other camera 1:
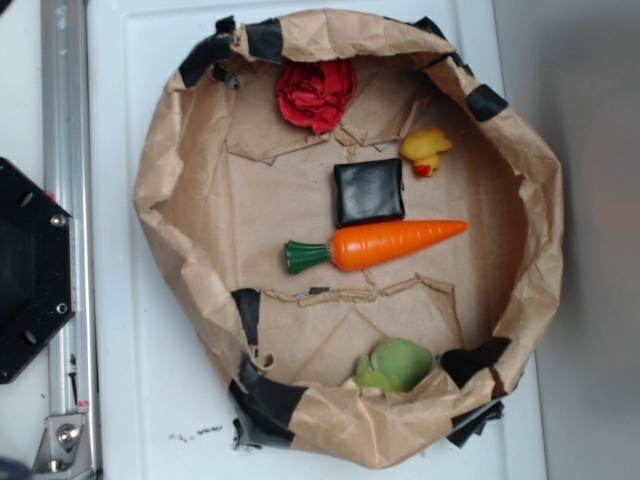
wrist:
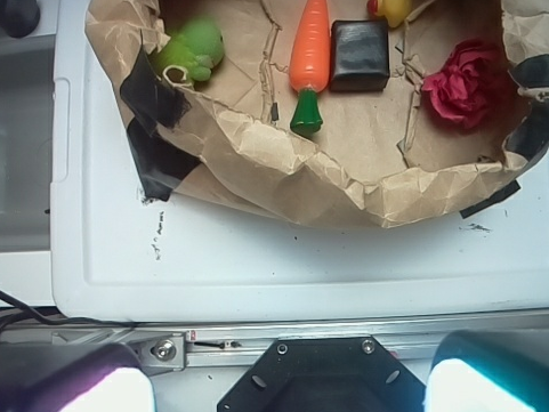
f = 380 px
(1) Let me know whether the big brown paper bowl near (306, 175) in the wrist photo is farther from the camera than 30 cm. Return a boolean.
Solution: false
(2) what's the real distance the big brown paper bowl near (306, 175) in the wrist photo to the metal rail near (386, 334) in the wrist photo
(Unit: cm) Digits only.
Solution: 16.5
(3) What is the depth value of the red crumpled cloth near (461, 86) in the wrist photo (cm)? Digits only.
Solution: 26.4
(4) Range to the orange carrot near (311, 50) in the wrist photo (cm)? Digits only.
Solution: 27.9
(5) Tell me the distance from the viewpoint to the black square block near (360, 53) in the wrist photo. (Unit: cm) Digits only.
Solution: 28.1
